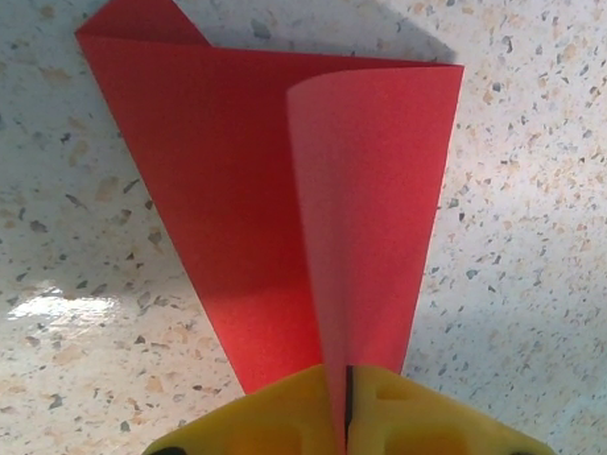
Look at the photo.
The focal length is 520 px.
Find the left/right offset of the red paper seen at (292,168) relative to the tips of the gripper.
Left 0.012 meters
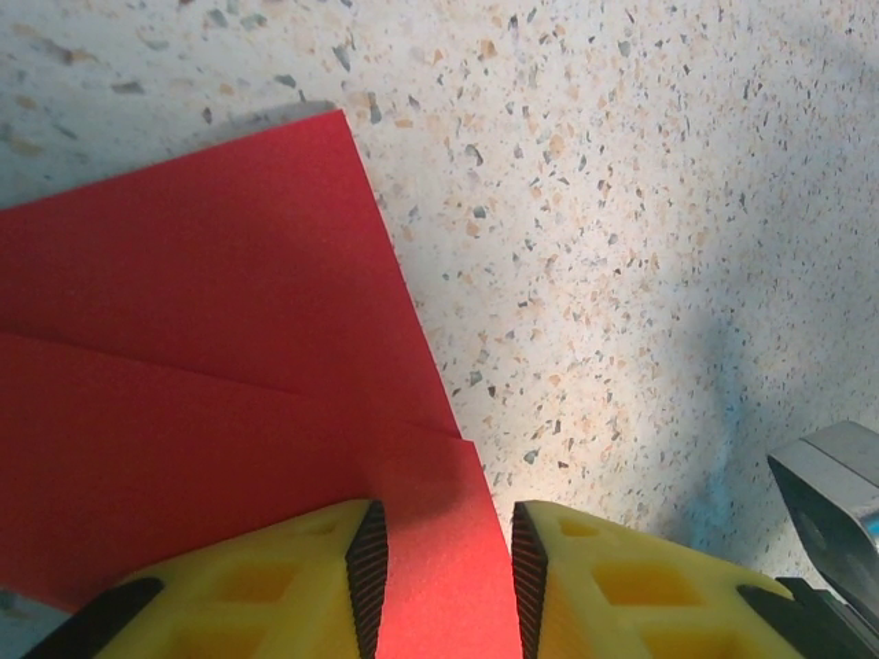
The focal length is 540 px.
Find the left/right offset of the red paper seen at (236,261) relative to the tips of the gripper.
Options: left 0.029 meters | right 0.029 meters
left 0.029 meters
